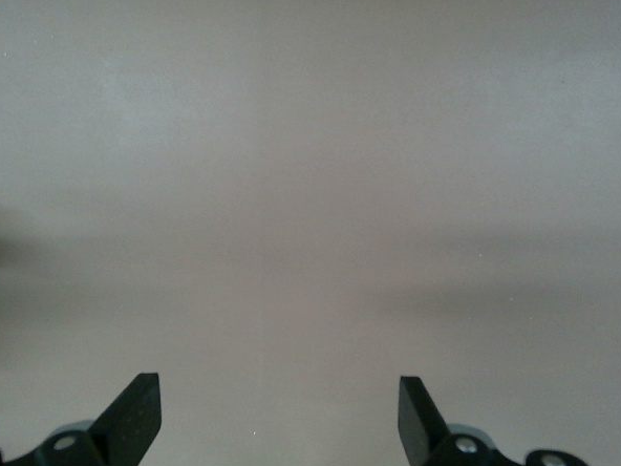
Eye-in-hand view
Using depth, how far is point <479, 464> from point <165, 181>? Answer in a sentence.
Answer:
The straight-line distance between point <479, 464> and point <165, 181> is 0.52 metres.
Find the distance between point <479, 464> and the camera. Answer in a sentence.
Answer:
The depth at point <479, 464> is 0.10 metres.
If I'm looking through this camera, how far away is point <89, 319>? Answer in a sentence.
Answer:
Measured from the camera, point <89, 319> is 0.58 metres away.
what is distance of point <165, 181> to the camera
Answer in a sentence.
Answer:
From where the picture was taken, point <165, 181> is about 0.54 metres away.
